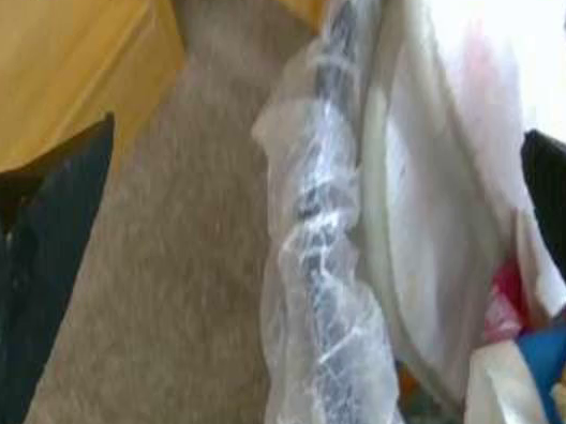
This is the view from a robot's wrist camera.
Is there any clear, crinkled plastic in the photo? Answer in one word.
Yes
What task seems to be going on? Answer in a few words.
Handling a plastic-wrapped item
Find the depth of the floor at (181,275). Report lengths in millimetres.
around 428 mm
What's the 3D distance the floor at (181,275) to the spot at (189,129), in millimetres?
around 98 mm
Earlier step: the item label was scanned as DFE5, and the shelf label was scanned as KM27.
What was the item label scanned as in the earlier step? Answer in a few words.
DFE5
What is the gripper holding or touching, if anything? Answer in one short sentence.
The gripper's jaws are open wide and don't appear to be holding anything.
